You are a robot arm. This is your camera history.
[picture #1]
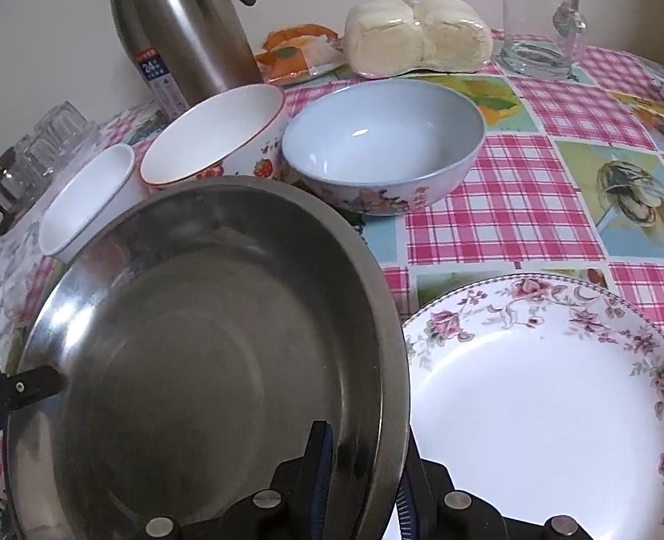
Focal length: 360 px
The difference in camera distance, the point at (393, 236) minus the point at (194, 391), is 5.9 cm.
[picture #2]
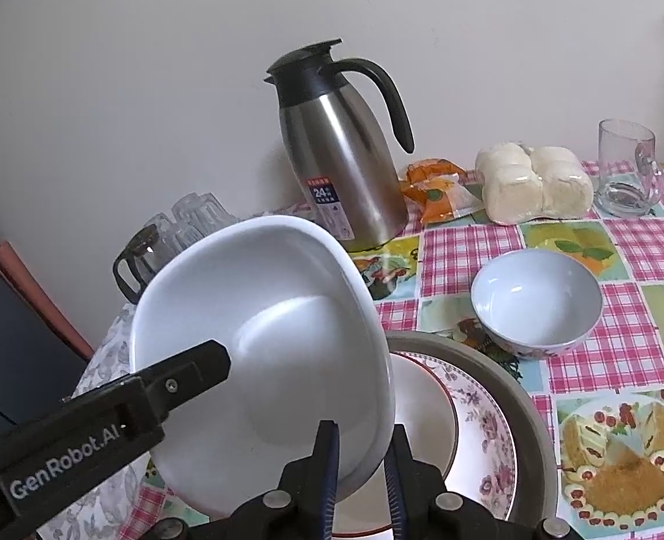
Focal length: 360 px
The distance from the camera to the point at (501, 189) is 37.8 cm.
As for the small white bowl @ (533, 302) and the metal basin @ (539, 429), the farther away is the small white bowl.
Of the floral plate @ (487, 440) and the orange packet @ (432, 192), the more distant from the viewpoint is the orange packet.
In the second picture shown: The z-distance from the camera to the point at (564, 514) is 15.9 cm.
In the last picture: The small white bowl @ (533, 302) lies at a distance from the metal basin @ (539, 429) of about 14.7 cm.
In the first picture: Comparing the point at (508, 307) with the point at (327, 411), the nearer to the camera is the point at (327, 411).
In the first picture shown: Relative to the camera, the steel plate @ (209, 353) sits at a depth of 15.6 cm.
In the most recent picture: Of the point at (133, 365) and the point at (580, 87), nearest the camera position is the point at (133, 365).
